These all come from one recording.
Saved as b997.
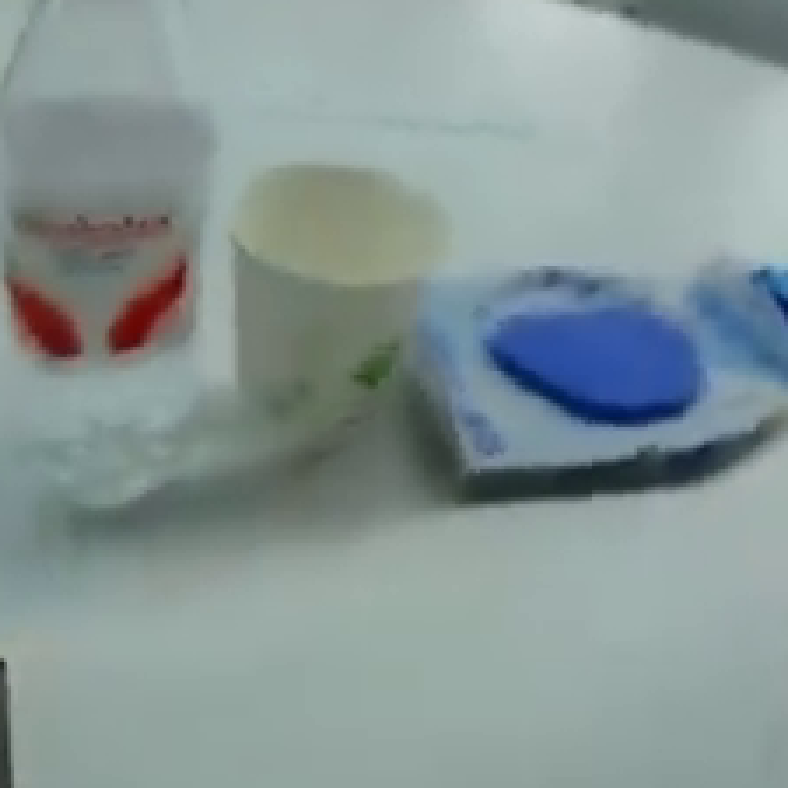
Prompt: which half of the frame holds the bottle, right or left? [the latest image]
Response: left

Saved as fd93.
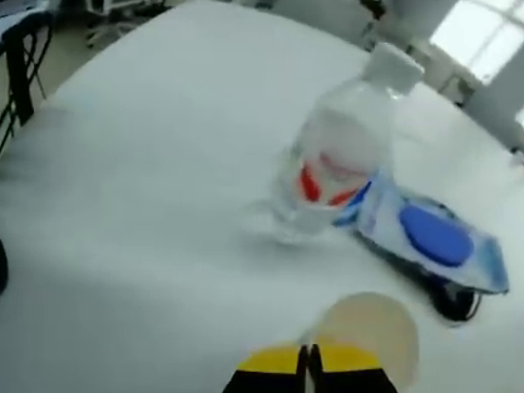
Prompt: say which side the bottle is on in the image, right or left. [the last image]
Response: right

